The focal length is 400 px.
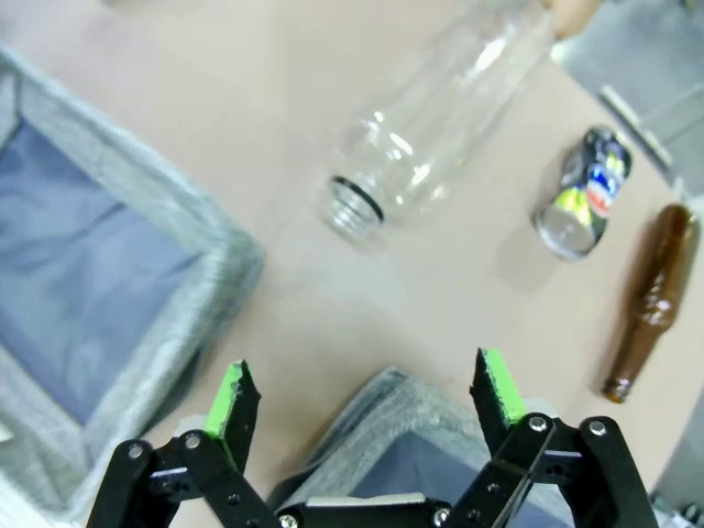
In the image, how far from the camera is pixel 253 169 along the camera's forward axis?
27.3 cm

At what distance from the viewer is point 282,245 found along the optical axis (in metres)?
0.271

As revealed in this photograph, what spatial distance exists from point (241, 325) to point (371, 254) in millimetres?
102

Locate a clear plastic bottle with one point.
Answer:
(440, 122)

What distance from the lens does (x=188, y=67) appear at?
0.272 m

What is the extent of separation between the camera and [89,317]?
0.241m

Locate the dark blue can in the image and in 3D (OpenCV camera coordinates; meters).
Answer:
(583, 189), at (0.176, -0.062, 0.266)

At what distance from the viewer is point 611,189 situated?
273mm

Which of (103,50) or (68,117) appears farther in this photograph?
(103,50)

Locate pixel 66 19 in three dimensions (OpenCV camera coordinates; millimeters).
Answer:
(-278, -245, 260)

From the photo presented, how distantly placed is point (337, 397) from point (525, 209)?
0.205 metres

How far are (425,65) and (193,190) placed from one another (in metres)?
0.230

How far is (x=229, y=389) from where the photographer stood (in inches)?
4.81

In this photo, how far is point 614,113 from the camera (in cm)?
138.2

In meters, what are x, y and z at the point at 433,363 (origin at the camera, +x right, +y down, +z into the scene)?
(0.059, 0.066, 0.279)

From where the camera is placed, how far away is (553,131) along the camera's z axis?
0.310m

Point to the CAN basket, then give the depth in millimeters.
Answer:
(398,428), 178 millimeters

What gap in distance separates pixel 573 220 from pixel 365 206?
0.153 meters
